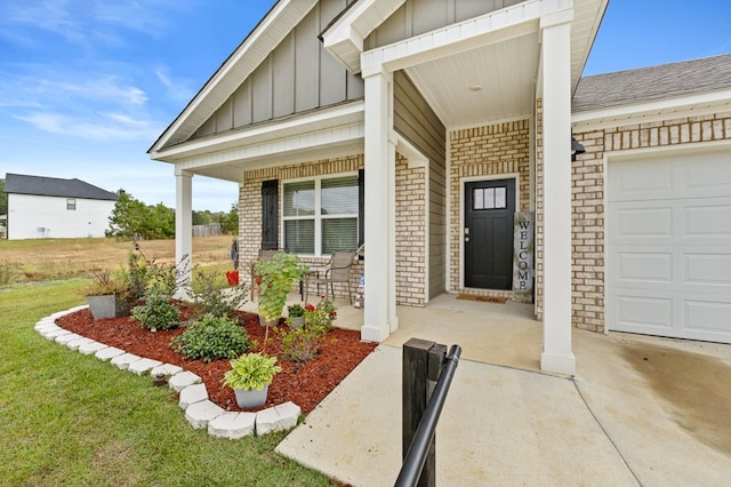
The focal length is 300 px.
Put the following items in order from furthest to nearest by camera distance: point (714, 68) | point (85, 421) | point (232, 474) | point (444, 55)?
1. point (714, 68)
2. point (444, 55)
3. point (85, 421)
4. point (232, 474)

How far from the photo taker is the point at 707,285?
314 cm

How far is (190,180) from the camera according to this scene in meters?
5.59

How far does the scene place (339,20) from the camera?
3.12 metres

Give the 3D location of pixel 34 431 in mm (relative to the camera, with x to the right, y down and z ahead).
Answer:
(-2106, 1197, 1893)

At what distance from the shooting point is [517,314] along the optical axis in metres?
4.10

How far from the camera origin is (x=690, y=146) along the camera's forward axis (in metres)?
3.09

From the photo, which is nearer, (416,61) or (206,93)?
(416,61)

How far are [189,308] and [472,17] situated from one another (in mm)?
5203

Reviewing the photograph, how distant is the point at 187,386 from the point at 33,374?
1.63 m

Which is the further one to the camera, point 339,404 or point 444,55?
point 444,55

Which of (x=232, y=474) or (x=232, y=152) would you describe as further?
(x=232, y=152)

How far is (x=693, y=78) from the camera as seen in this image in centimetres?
348

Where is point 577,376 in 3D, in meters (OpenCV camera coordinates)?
(1.72, 1.08, 2.42)

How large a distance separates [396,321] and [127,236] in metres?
21.8

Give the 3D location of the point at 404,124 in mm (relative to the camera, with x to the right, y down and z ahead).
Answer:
(505, -1531, 3811)

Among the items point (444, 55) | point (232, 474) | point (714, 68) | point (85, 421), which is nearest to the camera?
point (232, 474)

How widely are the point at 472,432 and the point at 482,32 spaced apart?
320cm

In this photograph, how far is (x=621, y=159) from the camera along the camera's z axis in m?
3.42

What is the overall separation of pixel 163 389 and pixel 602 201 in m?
4.78

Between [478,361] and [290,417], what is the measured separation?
1692mm

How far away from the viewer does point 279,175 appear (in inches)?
243

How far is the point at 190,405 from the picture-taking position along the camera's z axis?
204 cm
